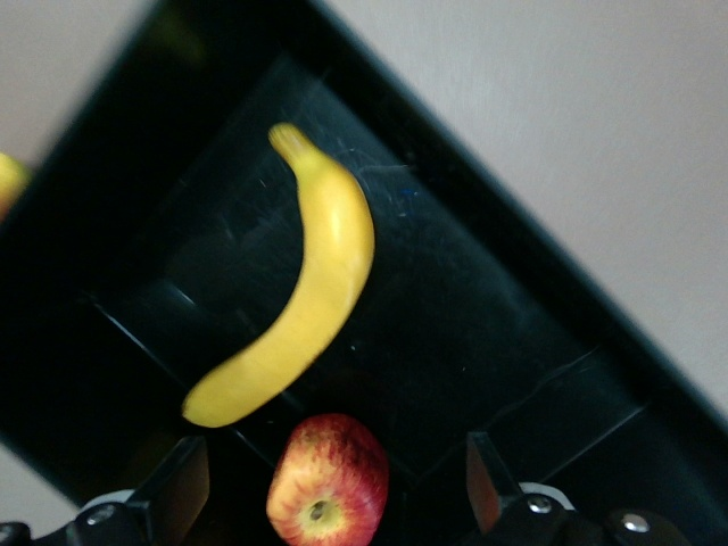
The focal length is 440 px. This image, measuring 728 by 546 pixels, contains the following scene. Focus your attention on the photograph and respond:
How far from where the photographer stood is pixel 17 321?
0.808ft

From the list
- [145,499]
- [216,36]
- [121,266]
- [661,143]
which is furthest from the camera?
[121,266]

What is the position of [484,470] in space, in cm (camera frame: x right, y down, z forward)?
(3.3, 5.5, 12.5)

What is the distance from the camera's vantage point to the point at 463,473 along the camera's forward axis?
29.5cm

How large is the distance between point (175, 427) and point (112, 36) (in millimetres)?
239

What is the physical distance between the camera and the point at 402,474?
0.300 m

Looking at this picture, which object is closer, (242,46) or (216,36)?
(216,36)

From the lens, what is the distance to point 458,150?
0.152 meters

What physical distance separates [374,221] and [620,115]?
5.75 inches

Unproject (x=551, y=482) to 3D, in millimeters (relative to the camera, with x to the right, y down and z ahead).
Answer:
(120, 134, 285)

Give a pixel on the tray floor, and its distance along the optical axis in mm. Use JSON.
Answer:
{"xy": [478, 330], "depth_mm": 271}

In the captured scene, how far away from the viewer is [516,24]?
0.233 m

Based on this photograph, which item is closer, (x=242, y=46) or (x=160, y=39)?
(x=160, y=39)

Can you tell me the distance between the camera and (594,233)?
0.253 meters

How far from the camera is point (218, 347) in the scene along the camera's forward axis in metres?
0.294

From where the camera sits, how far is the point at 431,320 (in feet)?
0.894

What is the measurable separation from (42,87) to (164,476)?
26.9 centimetres

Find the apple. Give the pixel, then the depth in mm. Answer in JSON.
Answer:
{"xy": [328, 484], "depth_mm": 236}

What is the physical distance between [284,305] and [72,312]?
13.8cm

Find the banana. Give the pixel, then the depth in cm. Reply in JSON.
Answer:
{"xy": [307, 286], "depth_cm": 23.8}
